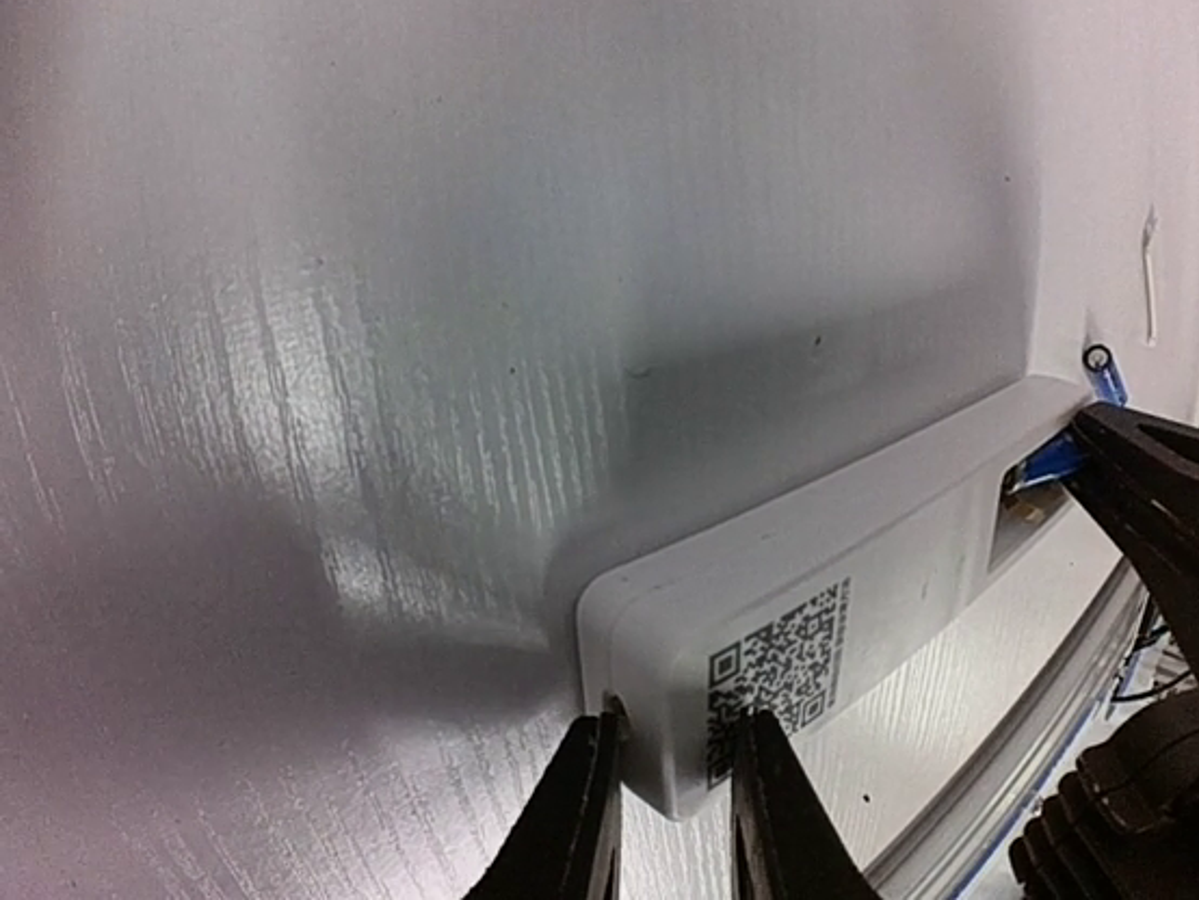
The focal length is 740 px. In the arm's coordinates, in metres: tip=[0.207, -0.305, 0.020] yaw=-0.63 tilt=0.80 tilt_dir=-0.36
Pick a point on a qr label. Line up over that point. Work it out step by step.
Qr label: at (775, 652)
Going straight down, the gripper lands at: (670, 748)
Offset right in the image ~ 0.013 m
Offset up in the image ~ 0.014 m
Image right, in the arm's axes = (cos(yaw), sin(yaw)) = (cos(-0.63), sin(-0.63)) = (0.808, -0.589)
Image up, in the arm's axes = (-sin(yaw), cos(yaw)) = (0.589, 0.808)
Move = offset right * image right + offset up * image up = 0.013 * (0.808, -0.589) + 0.014 * (0.589, 0.808) = (0.019, 0.004) m
Goal = tip + move = (0.207, -0.305) + (0.019, 0.004) = (0.226, -0.301) m
Distance to move = sqrt(0.019**2 + 0.004**2) = 0.019 m
Lined up to begin with (within 0.02 m)? 0.019 < 0.02, so yes
